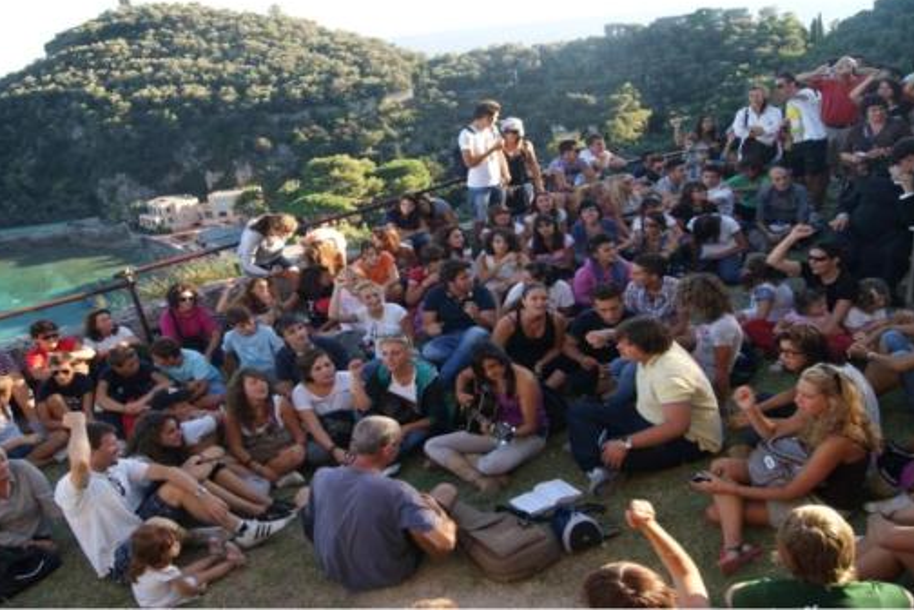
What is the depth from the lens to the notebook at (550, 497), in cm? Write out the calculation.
Opposite edges: (514, 510), (573, 485)
Real size across the view ≈ 34.2 cm
Size in pixels = √((573 − 514)² + (510 − 485)²) = 64 px
Focal length ≈ 800 px
Depth = focal length × real size ÷ size in pixels = 800 × 34.2 ÷ 64 = 427.5 cm
